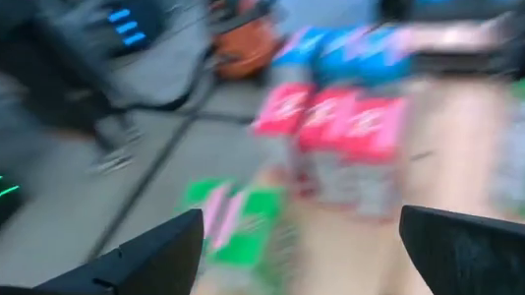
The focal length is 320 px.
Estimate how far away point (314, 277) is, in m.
0.34
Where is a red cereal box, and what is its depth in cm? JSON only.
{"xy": [372, 138], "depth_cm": 27.9}
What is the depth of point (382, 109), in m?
0.30
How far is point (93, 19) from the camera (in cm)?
264.9
